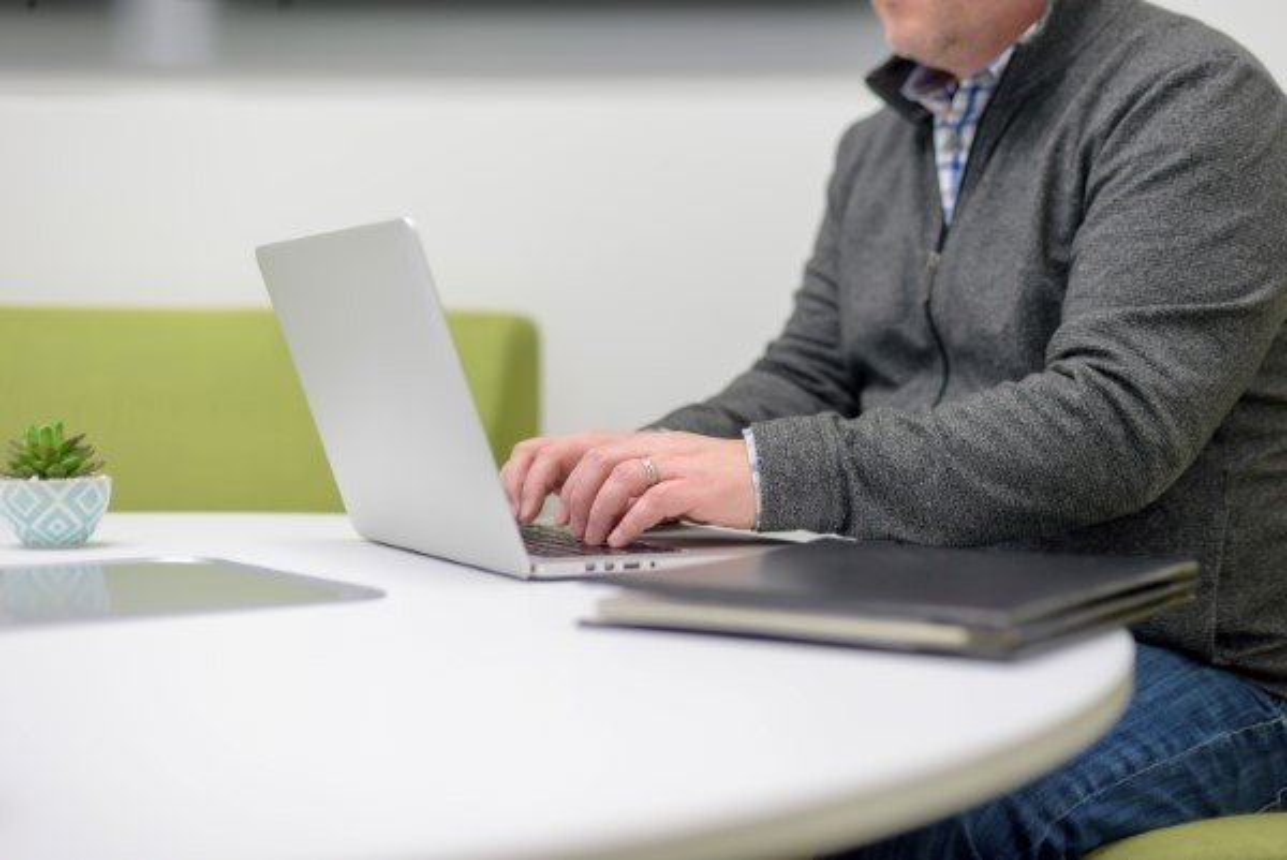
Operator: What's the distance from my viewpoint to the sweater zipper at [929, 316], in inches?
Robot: 77.5 in
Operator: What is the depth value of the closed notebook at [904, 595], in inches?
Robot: 50.0 in
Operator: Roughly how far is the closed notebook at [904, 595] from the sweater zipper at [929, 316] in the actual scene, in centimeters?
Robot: 72.4 cm
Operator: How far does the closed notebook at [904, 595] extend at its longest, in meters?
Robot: 0.303 m
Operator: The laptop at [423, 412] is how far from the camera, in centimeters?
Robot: 153.6 cm
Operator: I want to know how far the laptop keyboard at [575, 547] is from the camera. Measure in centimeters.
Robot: 159.9 cm
